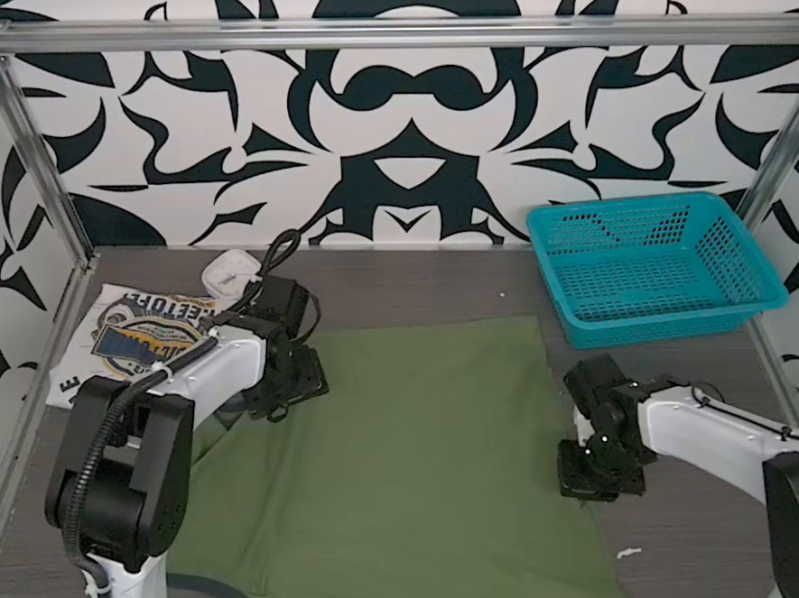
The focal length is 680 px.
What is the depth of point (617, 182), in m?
1.181
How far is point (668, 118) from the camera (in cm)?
108.4
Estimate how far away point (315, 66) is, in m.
1.015
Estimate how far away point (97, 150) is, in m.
1.119
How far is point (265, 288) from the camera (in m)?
0.823
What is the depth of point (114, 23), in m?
0.955
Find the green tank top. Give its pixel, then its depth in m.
(432, 487), 0.945 m
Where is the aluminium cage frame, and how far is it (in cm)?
(7, 39), 95.3 cm
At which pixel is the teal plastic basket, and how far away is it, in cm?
(673, 265), 121.7 cm
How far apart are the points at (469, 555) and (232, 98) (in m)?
0.753
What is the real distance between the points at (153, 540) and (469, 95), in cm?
79.8
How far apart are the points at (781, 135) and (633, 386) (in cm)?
64.4
